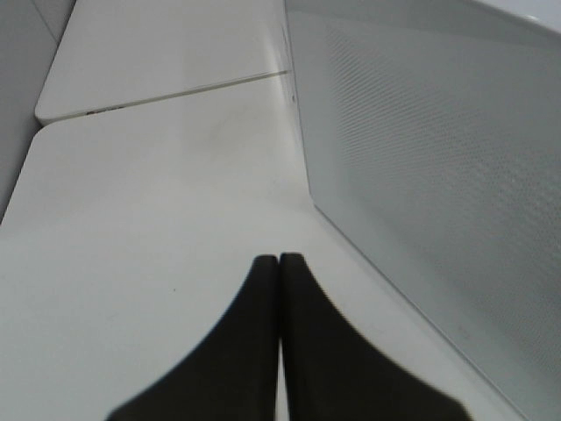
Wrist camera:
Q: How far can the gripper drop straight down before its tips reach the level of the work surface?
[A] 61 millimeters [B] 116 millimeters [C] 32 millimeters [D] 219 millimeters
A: [D]
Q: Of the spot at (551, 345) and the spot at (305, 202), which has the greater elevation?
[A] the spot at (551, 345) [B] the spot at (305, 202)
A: [A]
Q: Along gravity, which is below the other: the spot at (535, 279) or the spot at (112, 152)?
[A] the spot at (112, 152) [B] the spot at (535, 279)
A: [A]
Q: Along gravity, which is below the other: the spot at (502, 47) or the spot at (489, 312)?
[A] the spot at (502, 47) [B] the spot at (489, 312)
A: [B]
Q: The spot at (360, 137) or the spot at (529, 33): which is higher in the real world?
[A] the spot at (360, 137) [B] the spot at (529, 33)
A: [B]
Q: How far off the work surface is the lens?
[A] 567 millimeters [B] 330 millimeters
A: [B]
